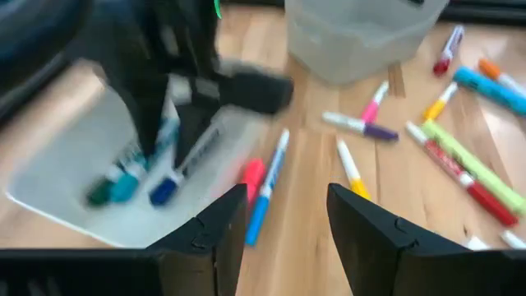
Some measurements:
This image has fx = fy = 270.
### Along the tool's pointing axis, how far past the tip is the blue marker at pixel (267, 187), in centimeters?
Along where the gripper points, the separation between its tips and the blue marker at pixel (267, 187) is 13.8 centimeters.

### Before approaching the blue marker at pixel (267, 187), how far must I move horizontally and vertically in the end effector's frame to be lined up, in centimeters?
To line the gripper up with the blue marker at pixel (267, 187) in its own frame, it should move 0.8 centimeters left and 6.8 centimeters down.

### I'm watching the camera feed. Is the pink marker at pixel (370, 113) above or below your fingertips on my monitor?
In the image, the pink marker at pixel (370, 113) is above the fingertips.

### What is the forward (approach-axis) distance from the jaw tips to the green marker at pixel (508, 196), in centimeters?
In the gripper's forward direction, the gap from the tips to the green marker at pixel (508, 196) measures 12.7 centimeters.

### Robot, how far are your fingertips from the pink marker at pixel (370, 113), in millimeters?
The straight-line distance between the gripper tips and the pink marker at pixel (370, 113) is 253 millimeters.

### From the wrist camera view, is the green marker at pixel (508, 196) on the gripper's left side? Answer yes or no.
no

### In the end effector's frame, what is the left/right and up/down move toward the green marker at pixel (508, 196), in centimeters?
The sideways and vertical offset from the gripper's axis to the green marker at pixel (508, 196) is 22.3 centimeters right and 7.2 centimeters down.

